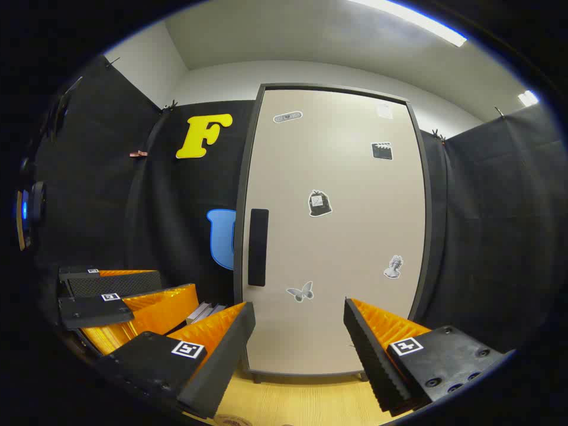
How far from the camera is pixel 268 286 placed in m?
0.32

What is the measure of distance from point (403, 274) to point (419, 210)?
141 millimetres

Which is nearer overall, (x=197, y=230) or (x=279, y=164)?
(x=279, y=164)

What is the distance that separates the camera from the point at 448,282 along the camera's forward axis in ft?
2.50

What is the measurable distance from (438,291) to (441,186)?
791 mm

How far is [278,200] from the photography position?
0.34 meters

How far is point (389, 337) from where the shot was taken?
0.220 feet

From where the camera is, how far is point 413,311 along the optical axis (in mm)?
268

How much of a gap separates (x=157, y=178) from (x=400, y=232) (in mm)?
1116

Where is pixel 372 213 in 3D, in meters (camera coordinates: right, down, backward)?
(0.157, 0.000, -0.310)

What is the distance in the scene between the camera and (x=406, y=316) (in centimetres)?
27.3

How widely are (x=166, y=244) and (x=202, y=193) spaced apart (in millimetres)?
359

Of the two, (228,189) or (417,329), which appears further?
(228,189)

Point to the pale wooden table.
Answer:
[294,402]

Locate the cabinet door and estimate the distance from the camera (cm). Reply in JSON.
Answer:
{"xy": [332, 231], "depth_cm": 31.7}

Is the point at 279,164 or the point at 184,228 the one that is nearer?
the point at 279,164

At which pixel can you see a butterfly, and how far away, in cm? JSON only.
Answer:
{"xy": [300, 292], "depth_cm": 31.0}

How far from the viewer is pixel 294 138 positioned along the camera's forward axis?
34.8 centimetres

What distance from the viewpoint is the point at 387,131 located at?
321mm

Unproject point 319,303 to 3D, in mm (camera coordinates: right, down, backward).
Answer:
(62, 188, -303)
